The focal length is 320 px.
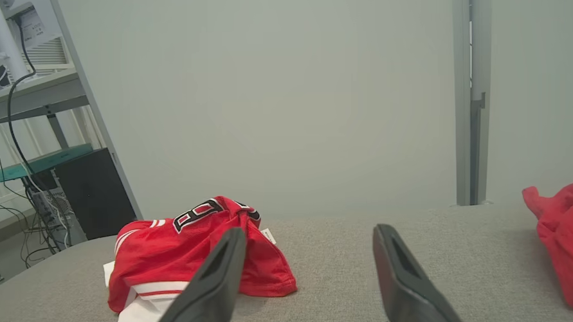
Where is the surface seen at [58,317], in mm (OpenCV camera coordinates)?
(-289, 198, 391)

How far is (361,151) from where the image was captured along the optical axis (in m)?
0.792

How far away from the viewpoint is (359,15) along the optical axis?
0.720 m

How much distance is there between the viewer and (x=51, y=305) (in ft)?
1.395

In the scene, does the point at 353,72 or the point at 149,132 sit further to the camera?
the point at 149,132

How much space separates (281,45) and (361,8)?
191 millimetres

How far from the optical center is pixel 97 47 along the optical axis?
0.919 m

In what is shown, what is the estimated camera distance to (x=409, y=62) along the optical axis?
71.4 cm

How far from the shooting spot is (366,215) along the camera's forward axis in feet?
1.706

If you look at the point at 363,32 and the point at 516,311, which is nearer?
the point at 516,311

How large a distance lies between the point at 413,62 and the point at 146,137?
73.7 centimetres

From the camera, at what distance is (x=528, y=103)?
0.664 meters

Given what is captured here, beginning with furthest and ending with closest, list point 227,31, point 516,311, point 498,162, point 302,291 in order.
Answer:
point 227,31, point 498,162, point 302,291, point 516,311

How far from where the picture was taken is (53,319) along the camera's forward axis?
39.1 cm

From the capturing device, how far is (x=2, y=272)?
1.655m

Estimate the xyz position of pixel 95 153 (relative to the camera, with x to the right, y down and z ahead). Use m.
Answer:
(-1.028, -0.036, 1.798)

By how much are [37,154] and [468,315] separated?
10.741ft

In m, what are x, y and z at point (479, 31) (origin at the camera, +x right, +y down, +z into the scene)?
(0.395, -0.264, 0.665)

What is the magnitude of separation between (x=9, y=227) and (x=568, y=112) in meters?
3.121

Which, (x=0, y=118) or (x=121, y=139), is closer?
(x=121, y=139)

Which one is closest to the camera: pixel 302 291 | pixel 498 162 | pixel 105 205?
pixel 302 291

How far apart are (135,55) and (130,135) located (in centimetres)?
22.2

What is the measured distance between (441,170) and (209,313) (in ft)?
2.564
